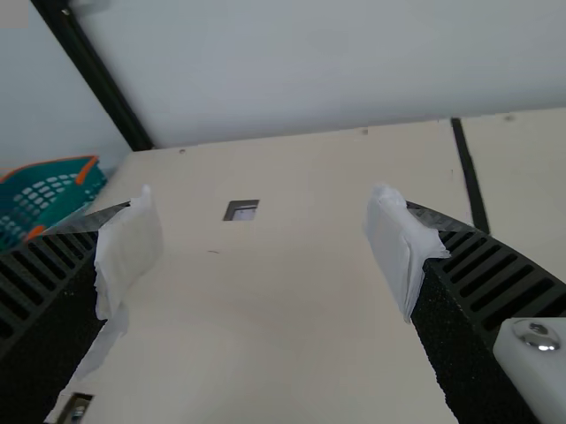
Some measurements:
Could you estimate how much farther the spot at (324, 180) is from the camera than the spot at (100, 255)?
55.6 centimeters.
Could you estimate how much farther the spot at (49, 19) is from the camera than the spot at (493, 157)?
10.9 centimeters.
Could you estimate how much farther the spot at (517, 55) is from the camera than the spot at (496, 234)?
12.9 centimeters.
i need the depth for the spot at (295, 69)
70.1 centimeters.
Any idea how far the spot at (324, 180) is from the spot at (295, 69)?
24.4 centimeters.
